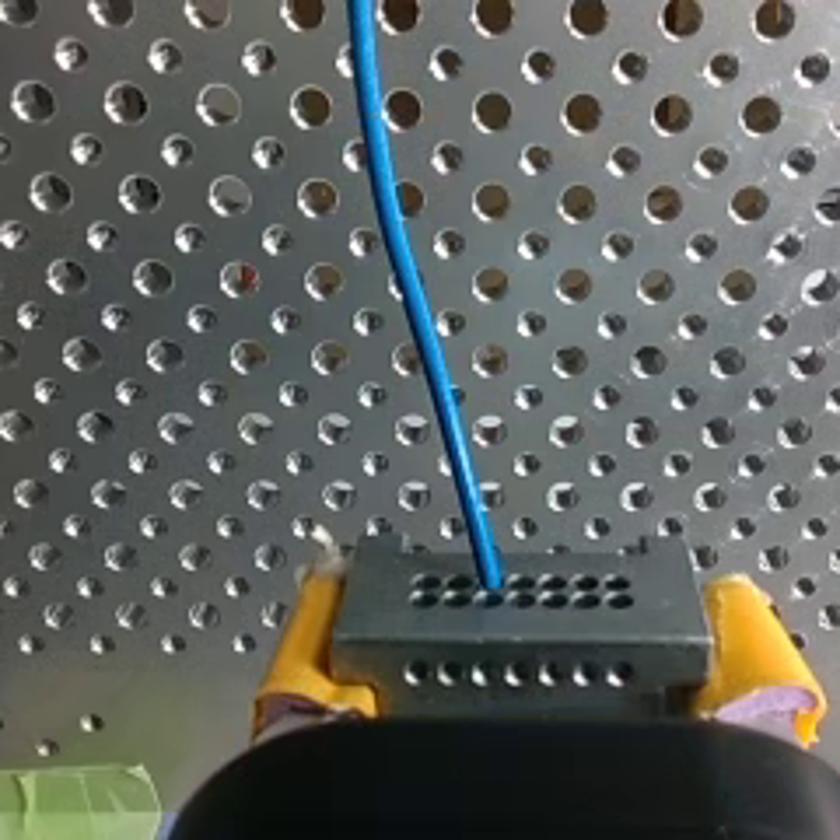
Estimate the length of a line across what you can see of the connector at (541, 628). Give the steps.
Actual size ~ 4.0 cm
Edges: (334, 628), (705, 628)
Size in pixels = 705 - 334 = 371 px
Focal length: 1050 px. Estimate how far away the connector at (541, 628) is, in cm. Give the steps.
Depth = focal length * actual size / size in pixels = 1050 * 4.0 / 371 = 11.3 cm
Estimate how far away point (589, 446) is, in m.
0.277
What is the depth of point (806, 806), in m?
0.081
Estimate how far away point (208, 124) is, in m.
0.234
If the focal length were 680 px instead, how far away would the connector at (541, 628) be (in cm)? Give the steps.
Depth = focal length * actual size / size in pixels = 680 * 4.0 / 371 = 7.3 cm
